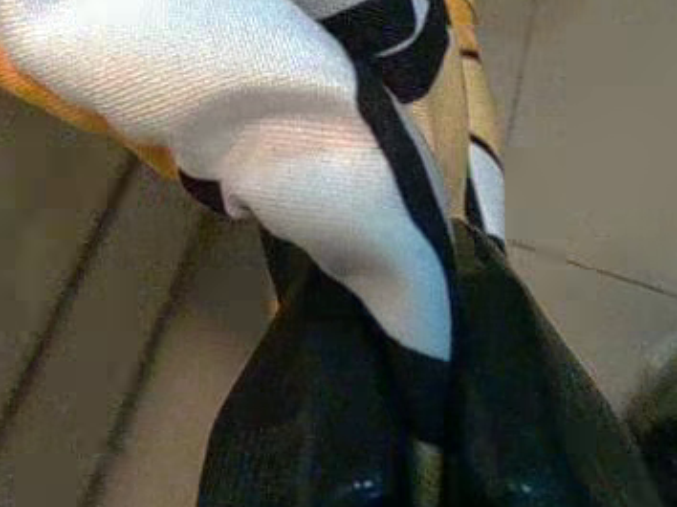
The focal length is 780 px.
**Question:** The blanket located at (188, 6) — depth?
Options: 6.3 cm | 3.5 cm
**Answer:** 6.3 cm

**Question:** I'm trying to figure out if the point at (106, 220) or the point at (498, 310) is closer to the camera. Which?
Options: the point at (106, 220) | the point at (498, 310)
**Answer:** the point at (498, 310)

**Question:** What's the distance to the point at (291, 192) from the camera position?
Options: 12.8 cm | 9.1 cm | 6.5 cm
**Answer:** 6.5 cm

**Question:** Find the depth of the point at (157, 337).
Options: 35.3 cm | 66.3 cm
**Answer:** 66.3 cm

